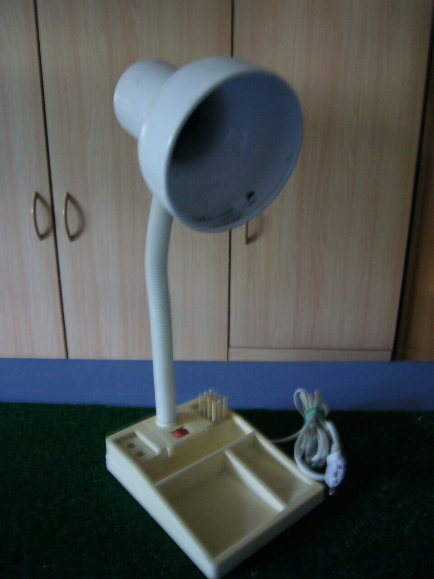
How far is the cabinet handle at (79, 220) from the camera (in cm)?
103.2
